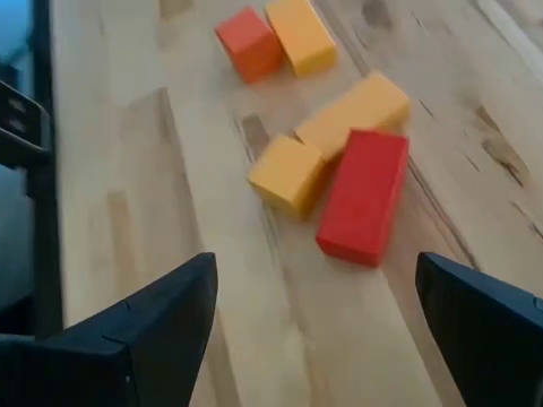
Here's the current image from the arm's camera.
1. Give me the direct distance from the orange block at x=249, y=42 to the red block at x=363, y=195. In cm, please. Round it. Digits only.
12
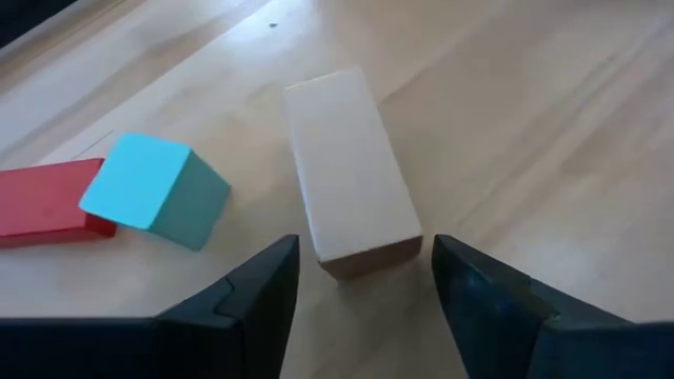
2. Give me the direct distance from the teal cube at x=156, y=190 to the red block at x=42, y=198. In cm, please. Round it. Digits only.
6
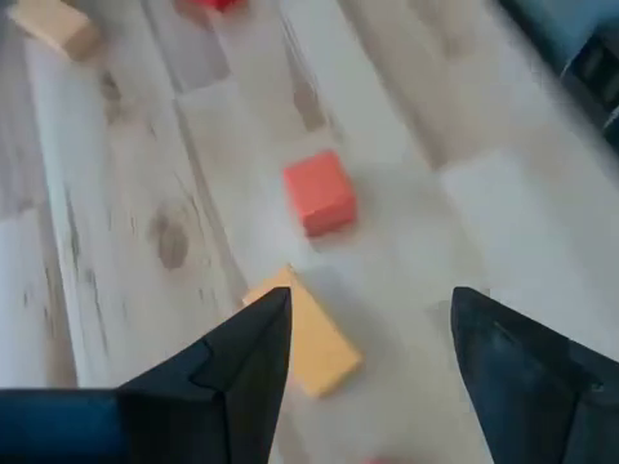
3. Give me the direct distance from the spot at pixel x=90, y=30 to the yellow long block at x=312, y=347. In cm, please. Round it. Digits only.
27
